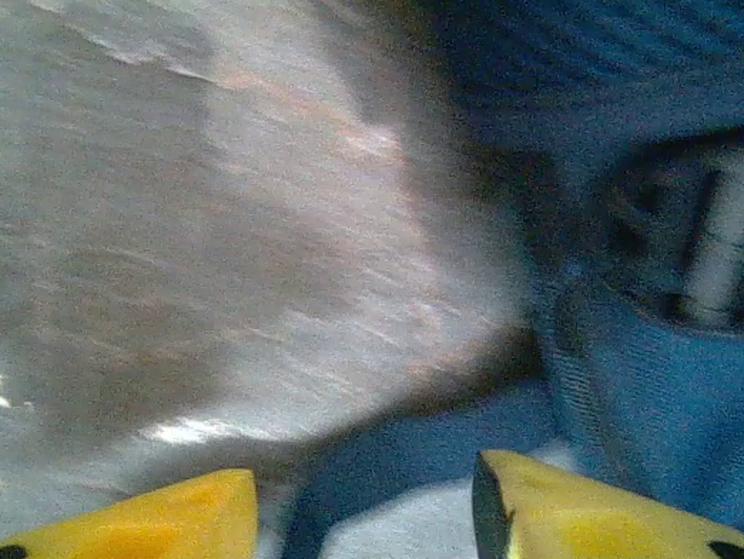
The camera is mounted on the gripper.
Suppose the picture is mirrored left-to-right. Is the blue strap at (391, 445) then to the left or right of the pale bar at (724, 237)?

right

If objects are stored in an array ordered by image column, with index 0 at the left, which gets the last index: the pale bar at (724, 237) or the blue strap at (391, 445)?

the pale bar

Is the left half of the image free of the part of the bag at (677, 399)?

yes

The bag at (677, 399) gets reached by a sideways scan starting at the image centre if the scan goes which way, right or left?

right

